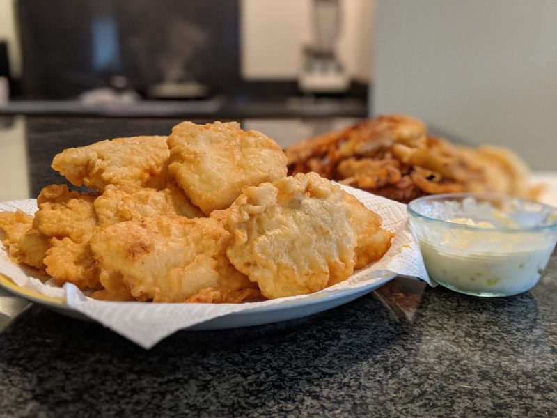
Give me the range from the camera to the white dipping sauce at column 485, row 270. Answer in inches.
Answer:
22.8
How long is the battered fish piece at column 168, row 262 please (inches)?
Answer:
3.9
